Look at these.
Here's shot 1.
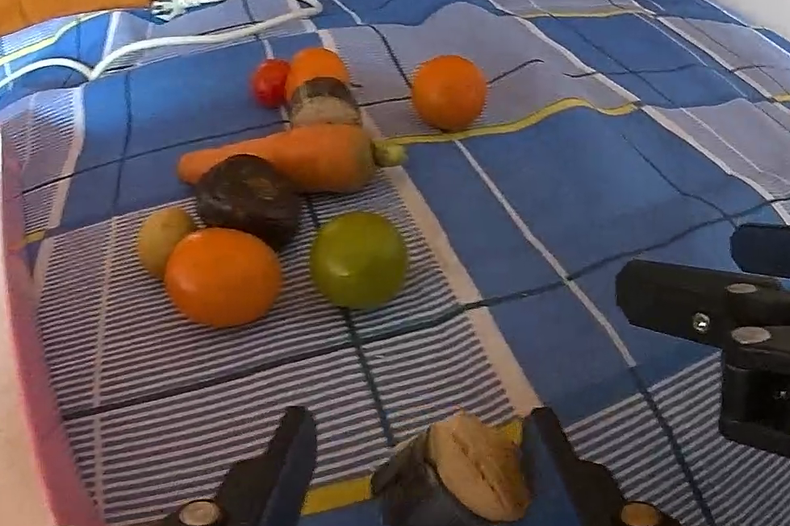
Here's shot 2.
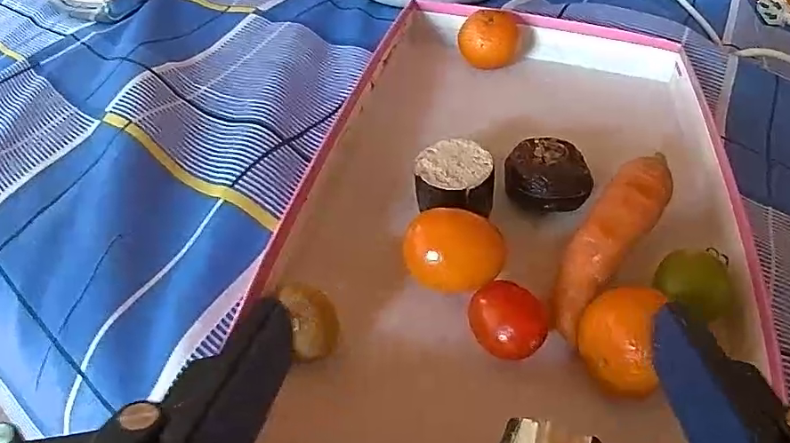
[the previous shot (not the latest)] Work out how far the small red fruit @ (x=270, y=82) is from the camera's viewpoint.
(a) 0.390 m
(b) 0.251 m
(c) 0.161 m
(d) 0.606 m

(b) 0.251 m

